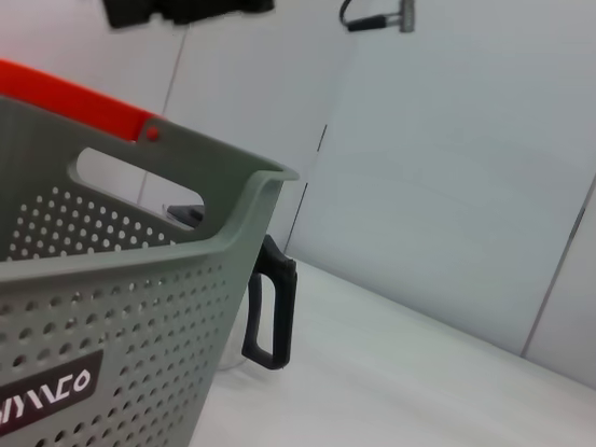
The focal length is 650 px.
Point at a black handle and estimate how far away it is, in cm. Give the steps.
Position in the image: (274, 264)
Edge pixels: (265, 367), (276, 245)
Apparent size = sqrt((276 - 265)^2 + (367 - 245)^2) = 122 px
True size: about 9.9 cm
Distance from the camera = focal length * true size / apparent size = 650 * 9.9 / 122 = 52.7 cm
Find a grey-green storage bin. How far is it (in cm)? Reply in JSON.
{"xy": [121, 298], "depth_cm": 26.3}
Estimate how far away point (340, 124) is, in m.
0.959
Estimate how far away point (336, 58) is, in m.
0.937
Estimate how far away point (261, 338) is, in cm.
62.7
